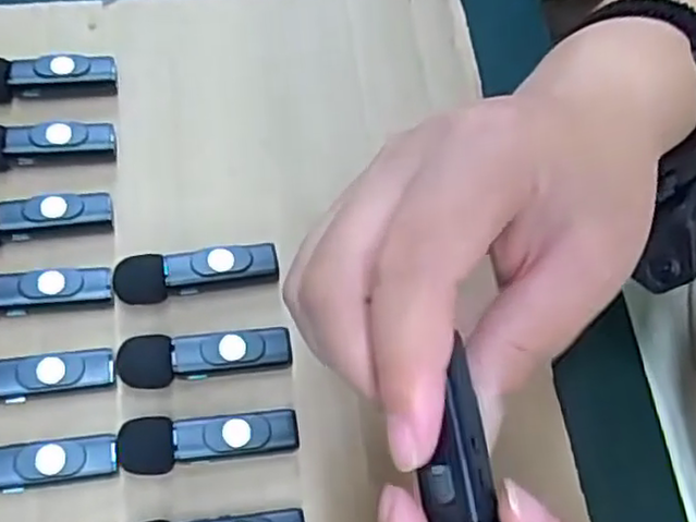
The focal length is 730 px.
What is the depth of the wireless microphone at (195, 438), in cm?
26.8
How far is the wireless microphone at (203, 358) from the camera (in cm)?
28.0
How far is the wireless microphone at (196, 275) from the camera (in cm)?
29.3
